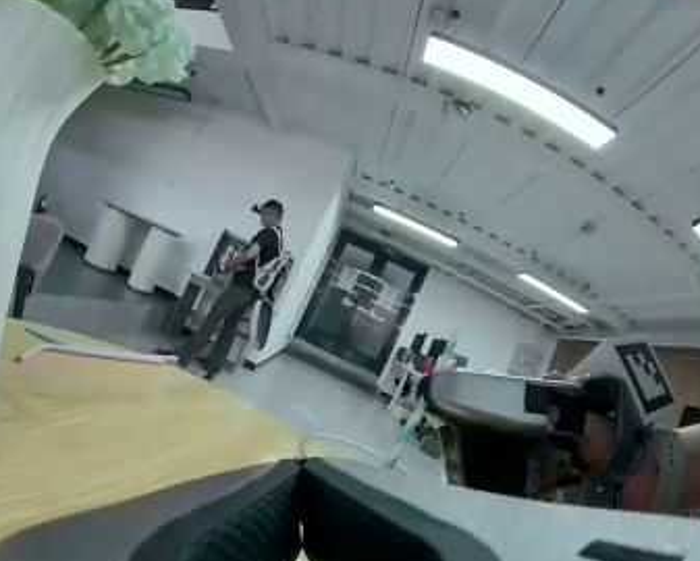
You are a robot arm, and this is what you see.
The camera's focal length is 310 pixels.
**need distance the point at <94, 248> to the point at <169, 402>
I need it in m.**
~3.74 meters.

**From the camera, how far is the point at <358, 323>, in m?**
~4.93 meters.

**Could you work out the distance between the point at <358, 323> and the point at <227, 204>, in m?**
~2.66 meters.

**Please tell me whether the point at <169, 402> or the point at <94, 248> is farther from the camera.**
The point at <94, 248>.

